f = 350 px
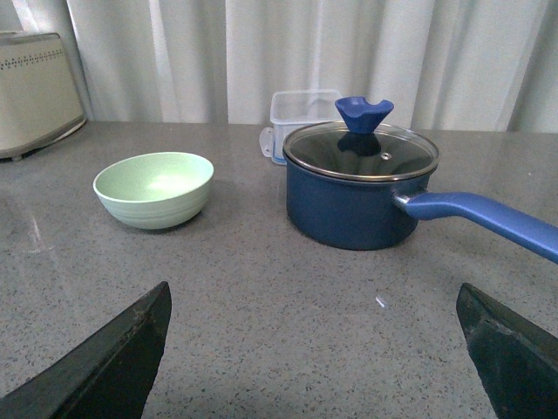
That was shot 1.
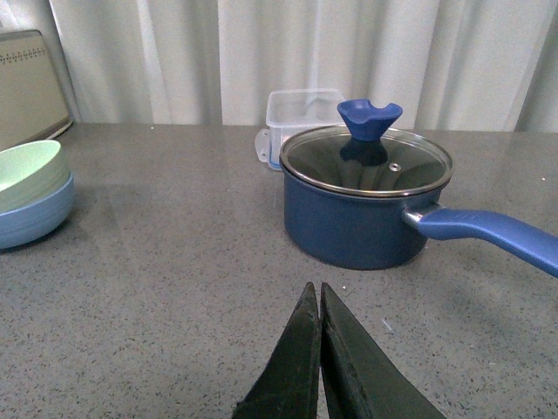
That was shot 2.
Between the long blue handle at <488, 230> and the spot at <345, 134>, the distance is 19.3 centimeters.
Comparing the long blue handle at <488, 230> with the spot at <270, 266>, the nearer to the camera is the long blue handle at <488, 230>.
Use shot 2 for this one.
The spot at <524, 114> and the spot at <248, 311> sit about 71.9 centimeters from each other.
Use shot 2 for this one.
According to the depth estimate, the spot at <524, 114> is 69.5 centimeters from the camera.
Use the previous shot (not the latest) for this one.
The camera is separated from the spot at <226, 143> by 64.7 centimeters.
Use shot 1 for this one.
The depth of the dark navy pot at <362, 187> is 31.4 centimeters.
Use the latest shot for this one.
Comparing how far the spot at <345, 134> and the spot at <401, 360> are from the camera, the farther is the spot at <345, 134>.
